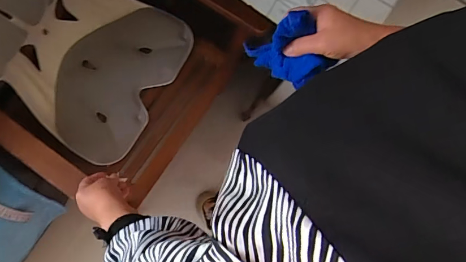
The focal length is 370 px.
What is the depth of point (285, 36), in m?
0.438
